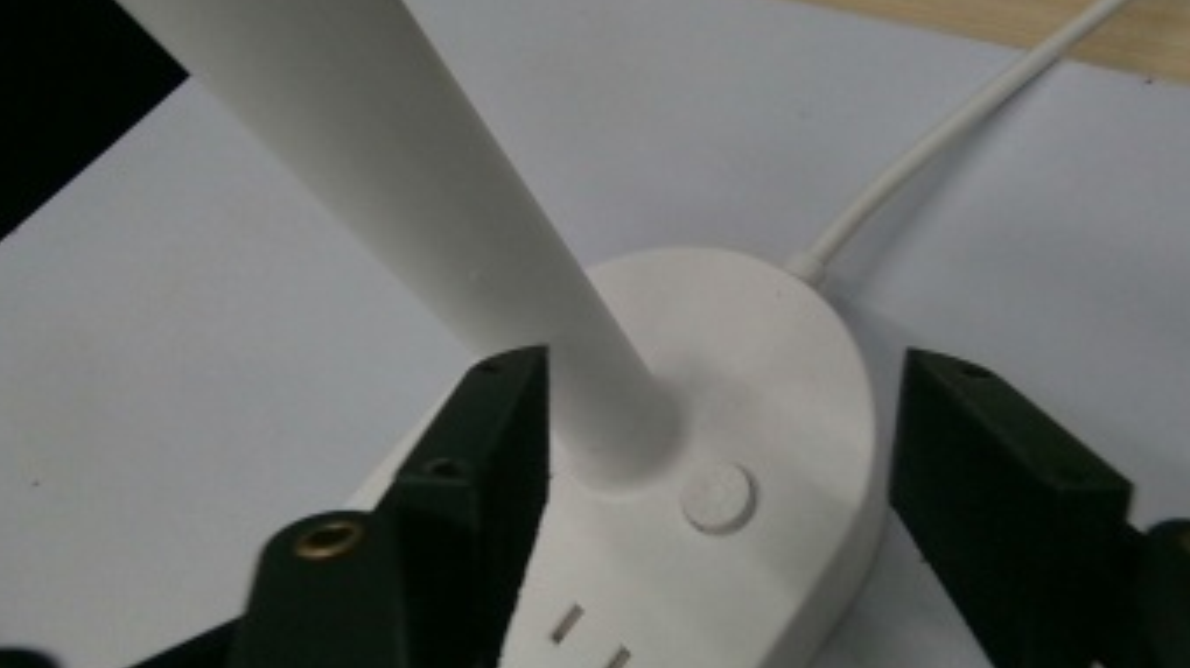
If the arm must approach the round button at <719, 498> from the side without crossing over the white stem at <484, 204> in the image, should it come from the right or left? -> right
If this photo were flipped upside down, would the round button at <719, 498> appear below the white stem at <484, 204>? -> no
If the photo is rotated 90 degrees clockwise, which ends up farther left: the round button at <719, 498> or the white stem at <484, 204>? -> the round button
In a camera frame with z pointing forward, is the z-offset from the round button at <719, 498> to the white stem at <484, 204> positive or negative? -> negative
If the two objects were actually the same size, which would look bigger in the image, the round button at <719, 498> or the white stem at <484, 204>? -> the white stem
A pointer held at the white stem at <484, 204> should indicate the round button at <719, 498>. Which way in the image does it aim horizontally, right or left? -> right
